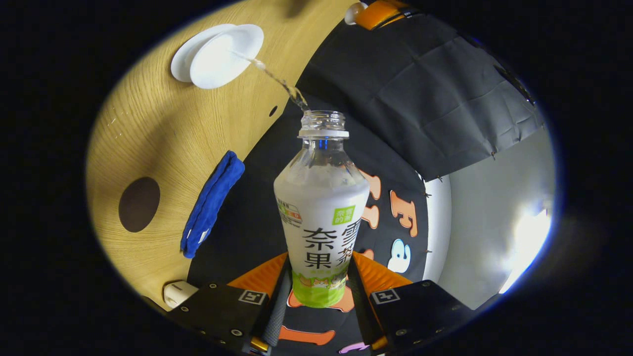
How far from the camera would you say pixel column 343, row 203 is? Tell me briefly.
About 7.0 cm.
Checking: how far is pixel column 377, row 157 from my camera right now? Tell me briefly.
Close to 94.2 cm.
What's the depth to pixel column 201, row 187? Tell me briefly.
Looks like 32.4 cm.
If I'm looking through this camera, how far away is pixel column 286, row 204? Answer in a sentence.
The camera is 7.7 cm from pixel column 286, row 204.
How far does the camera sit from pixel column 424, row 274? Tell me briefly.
Depth: 88.5 cm.
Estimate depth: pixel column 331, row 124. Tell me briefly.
Depth: 7.8 cm.
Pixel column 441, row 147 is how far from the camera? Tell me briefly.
98.7 cm, roughly.
